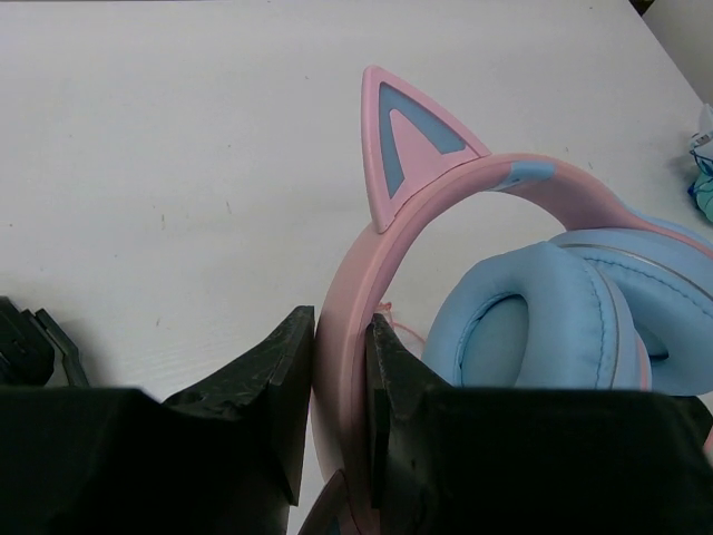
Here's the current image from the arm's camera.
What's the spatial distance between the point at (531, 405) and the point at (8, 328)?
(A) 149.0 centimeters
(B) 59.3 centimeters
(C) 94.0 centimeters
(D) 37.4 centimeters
D
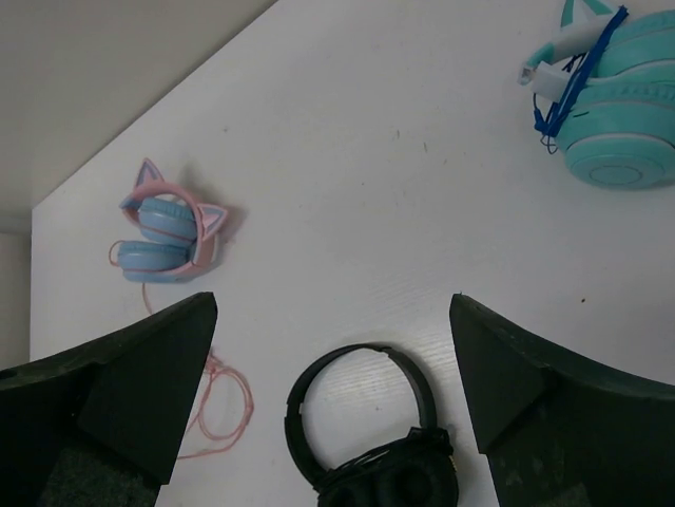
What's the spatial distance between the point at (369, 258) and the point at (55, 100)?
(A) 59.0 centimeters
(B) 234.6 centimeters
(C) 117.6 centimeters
A
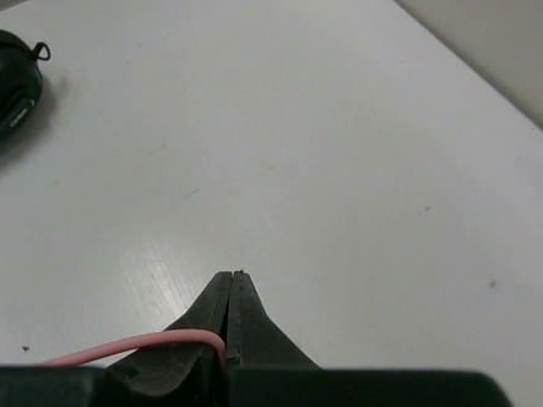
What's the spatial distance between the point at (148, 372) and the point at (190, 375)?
0.7 centimeters
